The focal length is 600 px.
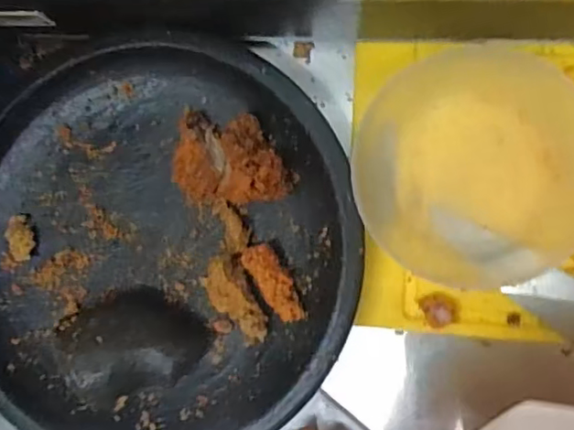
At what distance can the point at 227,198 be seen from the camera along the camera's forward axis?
0.490 m

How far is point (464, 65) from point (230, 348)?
289 mm

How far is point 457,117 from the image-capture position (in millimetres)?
467

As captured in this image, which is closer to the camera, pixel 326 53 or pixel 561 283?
pixel 561 283

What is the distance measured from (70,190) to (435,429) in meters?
0.364

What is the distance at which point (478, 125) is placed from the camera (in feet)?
1.532

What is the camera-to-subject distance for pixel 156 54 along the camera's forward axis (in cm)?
50.0

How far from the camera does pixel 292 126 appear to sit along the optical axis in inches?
18.76

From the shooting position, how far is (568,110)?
0.451 metres

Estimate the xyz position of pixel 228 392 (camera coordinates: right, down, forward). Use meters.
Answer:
(-0.047, 0.142, 0.487)

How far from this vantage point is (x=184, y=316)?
505mm

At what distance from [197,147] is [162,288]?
0.406 feet

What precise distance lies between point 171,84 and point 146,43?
39mm

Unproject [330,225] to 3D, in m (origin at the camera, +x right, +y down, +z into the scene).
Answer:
(0.034, 0.008, 0.473)

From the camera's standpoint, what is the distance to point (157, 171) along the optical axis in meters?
0.517

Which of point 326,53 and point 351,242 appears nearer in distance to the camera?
point 351,242

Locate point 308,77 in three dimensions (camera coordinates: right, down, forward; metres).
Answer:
(0.019, -0.120, 0.521)

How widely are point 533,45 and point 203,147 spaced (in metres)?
0.274

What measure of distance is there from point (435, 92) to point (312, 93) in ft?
0.363

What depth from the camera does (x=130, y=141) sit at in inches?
20.39
